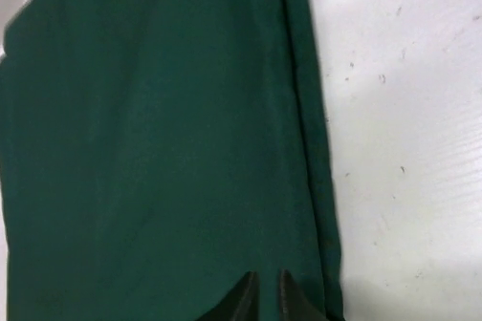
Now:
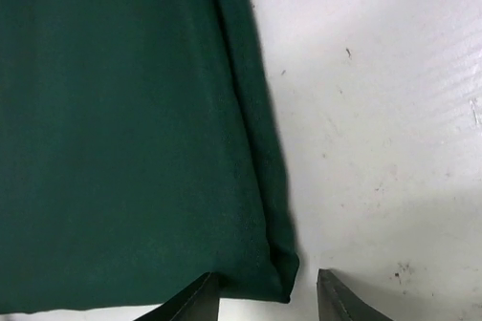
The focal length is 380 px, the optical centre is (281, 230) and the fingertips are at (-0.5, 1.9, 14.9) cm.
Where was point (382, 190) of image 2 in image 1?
[421, 277]
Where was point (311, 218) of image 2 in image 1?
[359, 290]
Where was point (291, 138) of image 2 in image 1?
[348, 225]
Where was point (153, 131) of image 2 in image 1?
[226, 200]
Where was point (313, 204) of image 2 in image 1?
[362, 280]
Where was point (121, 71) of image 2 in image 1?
[205, 148]
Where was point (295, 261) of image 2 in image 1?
out of view
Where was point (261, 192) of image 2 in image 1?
[322, 266]
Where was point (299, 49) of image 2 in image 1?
[363, 159]
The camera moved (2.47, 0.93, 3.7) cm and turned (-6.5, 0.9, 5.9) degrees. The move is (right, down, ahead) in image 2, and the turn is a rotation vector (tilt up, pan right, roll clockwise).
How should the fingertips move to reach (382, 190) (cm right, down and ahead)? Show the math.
Match in image 1: (421, 277)
Lens distortion: small
Corrected for the turn = (421, 277) rotated by (6.5, -0.9, -5.9) degrees = (415, 219)
Disparity in x = 415 - 382 = 33 px
Pixels from centre = 415 - 281 = 134 px
Depth = (focal length * move right - pixels from centre * move ahead) / disparity = (380 * 2.47 - 134 * 3.7) / 33 = (938.6 - 495.8) / 33 = 442.8 / 33 = 13.4 cm
Right of the camera = (x - centre x) * depth / focal length = (382 - 281) * 13.4 / 380 = 3.6 cm
Down from the camera = (y - centre y) * depth / focal length = (190 - 230) * 13.4 / 380 = -1.4 cm
Offset = (right, down, depth) - fingertips = (3.6, -1.4, 13.4) - (-0.5, 1.9, 14.9) = (4.1, -3.3, -1.5) cm
Between the fingers? no
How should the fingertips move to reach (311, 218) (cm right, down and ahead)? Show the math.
Match in image 1: (359, 290)
Lens distortion: small
Corrected for the turn = (359, 290) rotated by (6.5, -0.9, -5.9) degrees = (356, 238)
Disparity in x = 356 - 311 = 45 px
Pixels from centre = 356 - 281 = 75 px
Depth = (focal length * move right - pixels from centre * move ahead) / disparity = (380 * 2.47 - 75 * 3.7) / 45 = (938.6 - 277.5) / 45 = 661.1 / 45 = 14.7 cm
Right of the camera = (x - centre x) * depth / focal length = (311 - 281) * 14.7 / 380 = 1.2 cm
Down from the camera = (y - centre y) * depth / focal length = (218 - 230) * 14.7 / 380 = -0.5 cm
Offset = (right, down, depth) - fingertips = (1.2, -0.5, 14.7) - (-0.5, 1.9, 14.9) = (1.7, -2.4, -0.2) cm
Between the fingers? no
